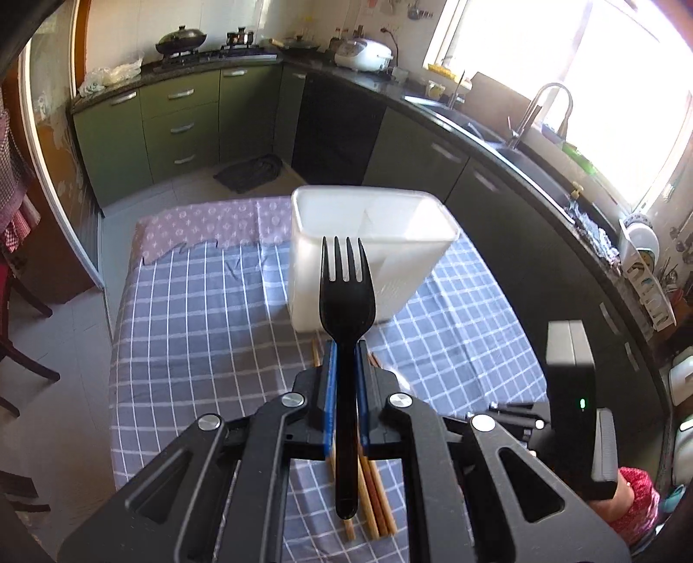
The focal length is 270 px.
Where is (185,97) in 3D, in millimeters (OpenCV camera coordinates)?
(-873, -1022, 998)

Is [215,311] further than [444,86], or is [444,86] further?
[444,86]

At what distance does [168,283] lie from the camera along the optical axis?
301mm

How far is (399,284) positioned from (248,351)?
18.0 centimetres

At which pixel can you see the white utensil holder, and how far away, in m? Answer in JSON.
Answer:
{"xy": [389, 242], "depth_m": 0.201}

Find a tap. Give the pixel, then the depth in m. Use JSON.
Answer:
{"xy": [524, 123], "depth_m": 0.813}

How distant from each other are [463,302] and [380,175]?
2.802 feet

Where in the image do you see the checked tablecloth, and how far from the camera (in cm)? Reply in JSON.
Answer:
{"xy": [194, 328], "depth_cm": 27.8}

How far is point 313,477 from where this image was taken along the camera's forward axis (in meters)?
0.214

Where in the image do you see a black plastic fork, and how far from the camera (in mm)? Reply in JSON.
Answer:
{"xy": [345, 299], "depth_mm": 127}

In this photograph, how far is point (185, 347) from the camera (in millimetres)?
261

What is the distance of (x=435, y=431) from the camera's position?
64 mm

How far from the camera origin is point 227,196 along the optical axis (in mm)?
1480

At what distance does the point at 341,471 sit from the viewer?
82 mm

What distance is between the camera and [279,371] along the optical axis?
0.274m

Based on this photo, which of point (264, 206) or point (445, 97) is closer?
point (264, 206)

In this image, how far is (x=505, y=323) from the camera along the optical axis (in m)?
0.391

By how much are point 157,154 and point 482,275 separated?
5.597 ft

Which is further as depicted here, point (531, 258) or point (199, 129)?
point (199, 129)

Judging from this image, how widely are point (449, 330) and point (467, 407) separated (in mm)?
114

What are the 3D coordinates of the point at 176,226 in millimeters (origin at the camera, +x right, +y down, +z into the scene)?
(-269, -92, 359)
